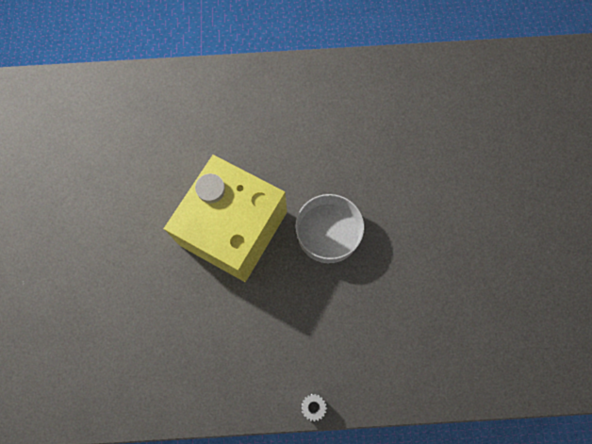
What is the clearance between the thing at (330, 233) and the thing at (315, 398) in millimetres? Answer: 158 millimeters
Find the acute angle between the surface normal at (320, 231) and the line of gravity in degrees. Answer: 0 deg
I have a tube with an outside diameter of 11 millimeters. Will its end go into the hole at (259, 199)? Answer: yes
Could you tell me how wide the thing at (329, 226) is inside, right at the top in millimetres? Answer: 82 millimeters
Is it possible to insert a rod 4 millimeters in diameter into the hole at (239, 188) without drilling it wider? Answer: yes
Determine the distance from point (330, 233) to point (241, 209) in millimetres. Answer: 129 millimeters
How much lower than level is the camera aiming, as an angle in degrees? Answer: 72 deg
